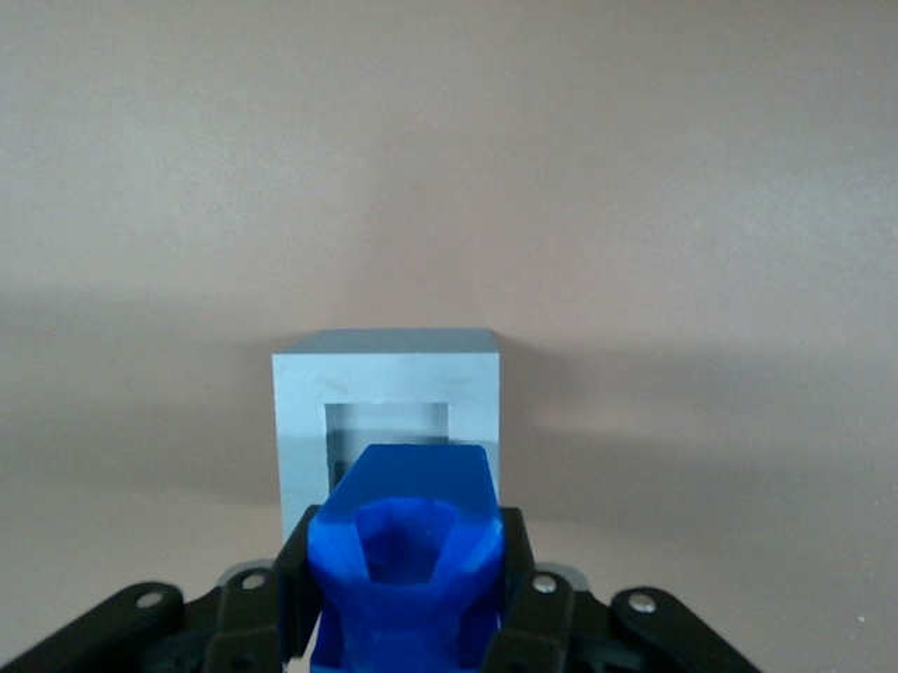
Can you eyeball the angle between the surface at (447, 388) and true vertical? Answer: Roughly 89°
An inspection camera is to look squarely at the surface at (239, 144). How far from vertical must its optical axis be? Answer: Roughly 0°
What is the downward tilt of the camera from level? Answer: Roughly 82°
